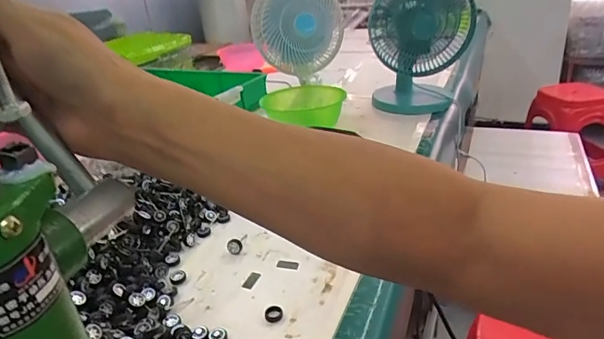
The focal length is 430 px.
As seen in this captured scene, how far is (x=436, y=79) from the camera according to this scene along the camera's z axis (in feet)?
3.623

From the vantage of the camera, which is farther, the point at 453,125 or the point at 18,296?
the point at 453,125

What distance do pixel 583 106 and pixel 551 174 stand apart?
3.585ft

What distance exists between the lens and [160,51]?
2394mm

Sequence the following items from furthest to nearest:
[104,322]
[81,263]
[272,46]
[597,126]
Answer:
1. [597,126]
2. [272,46]
3. [104,322]
4. [81,263]

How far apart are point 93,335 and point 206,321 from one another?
0.112 m

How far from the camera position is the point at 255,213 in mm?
264

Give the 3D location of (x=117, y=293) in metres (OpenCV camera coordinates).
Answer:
(-0.210, 0.141, 0.486)

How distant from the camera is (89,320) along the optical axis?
1.473ft

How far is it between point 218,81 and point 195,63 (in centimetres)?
158.3

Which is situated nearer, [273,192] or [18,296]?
[18,296]

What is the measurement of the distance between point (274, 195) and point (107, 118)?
10.2cm

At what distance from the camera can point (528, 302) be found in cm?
24.5

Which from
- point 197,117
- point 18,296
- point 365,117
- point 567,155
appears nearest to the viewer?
point 18,296

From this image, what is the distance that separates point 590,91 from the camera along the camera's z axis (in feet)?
7.606

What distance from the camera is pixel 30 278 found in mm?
167

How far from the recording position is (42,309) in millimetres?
173

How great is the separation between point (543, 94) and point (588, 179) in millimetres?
1186

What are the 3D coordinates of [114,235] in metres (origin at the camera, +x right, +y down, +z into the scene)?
(-0.243, 0.086, 0.554)

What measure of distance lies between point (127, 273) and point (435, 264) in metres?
0.397

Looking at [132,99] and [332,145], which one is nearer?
[132,99]

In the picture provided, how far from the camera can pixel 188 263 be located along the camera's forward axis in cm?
56.2

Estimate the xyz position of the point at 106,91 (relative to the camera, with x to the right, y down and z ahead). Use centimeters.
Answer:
(-10.6, -4.2, 23.1)
